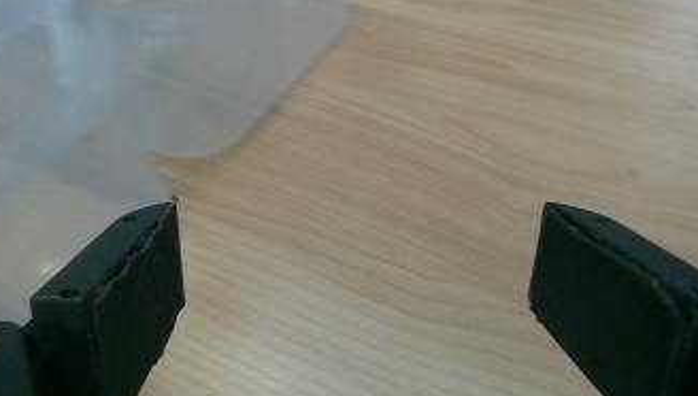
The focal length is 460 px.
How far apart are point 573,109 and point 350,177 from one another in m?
0.132

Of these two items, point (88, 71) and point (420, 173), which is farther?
point (420, 173)

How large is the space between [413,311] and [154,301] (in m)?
0.130

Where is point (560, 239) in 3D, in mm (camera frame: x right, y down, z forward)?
(40, 8, 90)

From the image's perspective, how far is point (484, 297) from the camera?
0.642ft

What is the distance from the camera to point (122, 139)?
0.809 ft

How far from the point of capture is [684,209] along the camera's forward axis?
22.2cm

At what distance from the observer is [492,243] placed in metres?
0.211

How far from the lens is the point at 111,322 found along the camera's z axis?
66 millimetres

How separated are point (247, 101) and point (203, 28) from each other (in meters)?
0.085

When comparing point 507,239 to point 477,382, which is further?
point 507,239

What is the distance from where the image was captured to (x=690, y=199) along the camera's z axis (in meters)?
0.226

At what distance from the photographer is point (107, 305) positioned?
0.213 feet

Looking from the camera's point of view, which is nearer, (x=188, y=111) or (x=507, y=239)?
(x=507, y=239)

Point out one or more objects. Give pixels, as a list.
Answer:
- box wall (26, 103)

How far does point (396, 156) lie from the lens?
242 mm

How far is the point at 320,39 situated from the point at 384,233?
0.153 m

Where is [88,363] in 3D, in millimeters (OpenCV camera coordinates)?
(-37, 23, 63)
